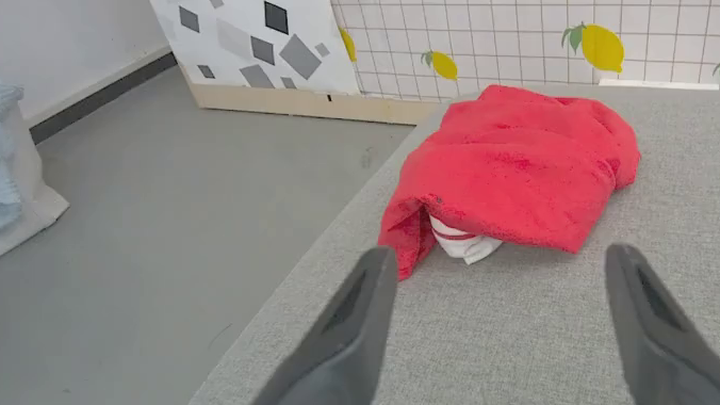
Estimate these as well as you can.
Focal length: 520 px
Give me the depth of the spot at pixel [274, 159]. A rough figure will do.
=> approximately 1362 mm
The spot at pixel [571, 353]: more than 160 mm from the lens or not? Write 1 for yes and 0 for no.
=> 1
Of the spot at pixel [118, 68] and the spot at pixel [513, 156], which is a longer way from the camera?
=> the spot at pixel [118, 68]
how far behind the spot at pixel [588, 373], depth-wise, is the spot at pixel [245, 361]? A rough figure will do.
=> approximately 98 mm
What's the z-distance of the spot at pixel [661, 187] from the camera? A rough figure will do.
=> approximately 333 mm
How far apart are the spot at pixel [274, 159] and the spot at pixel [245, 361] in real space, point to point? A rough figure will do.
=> approximately 1048 mm
